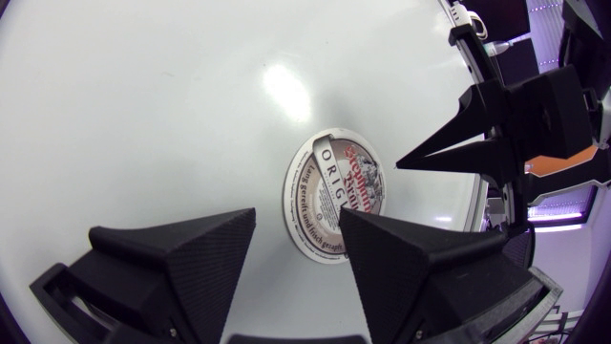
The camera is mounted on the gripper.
Input: Which is the closer of the two, the coaster or the point at x=347, y=21? Answer in a sentence.
Output: That would be the coaster.
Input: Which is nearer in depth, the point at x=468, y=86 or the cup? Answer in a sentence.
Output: I don't see the cup anywhere in the frame.
Input: In this image, is the point at x=460, y=50 over 6 cm away from the camera? Reply YES or NO.
Output: YES
